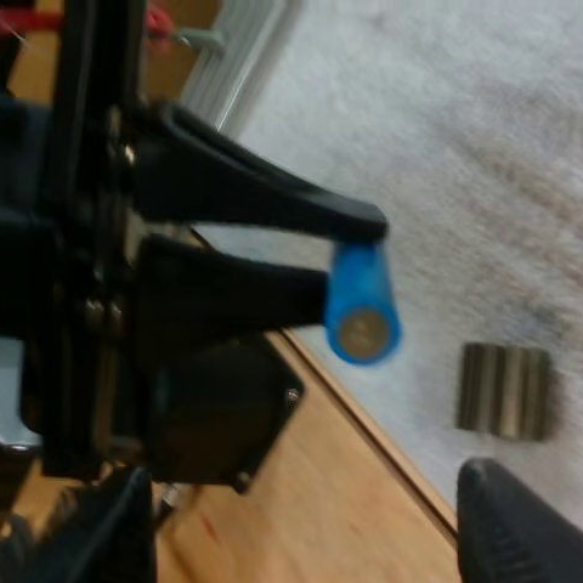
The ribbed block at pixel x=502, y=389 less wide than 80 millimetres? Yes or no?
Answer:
Yes.
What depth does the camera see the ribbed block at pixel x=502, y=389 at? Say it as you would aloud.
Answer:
Three hundred thirty millimetres.
